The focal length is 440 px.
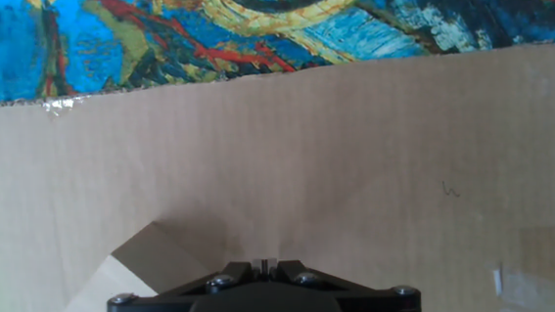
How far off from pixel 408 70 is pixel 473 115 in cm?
4.6

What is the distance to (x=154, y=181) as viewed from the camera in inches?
10.91

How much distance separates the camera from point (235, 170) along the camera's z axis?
273mm

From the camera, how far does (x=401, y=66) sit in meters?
0.261

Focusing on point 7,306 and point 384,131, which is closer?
point 384,131

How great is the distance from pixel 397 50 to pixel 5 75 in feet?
0.805

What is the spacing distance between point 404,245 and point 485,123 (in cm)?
8.7

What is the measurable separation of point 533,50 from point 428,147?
0.081m

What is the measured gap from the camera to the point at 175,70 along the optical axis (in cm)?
27.3

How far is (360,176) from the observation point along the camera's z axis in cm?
26.9

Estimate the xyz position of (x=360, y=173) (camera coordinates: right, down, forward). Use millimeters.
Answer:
(50, 11, 268)

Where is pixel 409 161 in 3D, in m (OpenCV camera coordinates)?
(0.079, 0.003, 0.266)

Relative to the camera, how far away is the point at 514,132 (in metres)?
0.261

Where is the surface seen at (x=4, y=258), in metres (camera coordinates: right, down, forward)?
(-0.179, 0.067, 0.290)

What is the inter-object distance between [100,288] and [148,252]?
3.1 centimetres

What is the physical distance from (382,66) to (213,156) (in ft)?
0.379

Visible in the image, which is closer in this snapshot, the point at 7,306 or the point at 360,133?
the point at 360,133

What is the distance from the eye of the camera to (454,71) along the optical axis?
0.260 m

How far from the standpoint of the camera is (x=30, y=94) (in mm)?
280

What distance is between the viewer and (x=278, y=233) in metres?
0.275

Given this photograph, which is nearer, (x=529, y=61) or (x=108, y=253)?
(x=529, y=61)
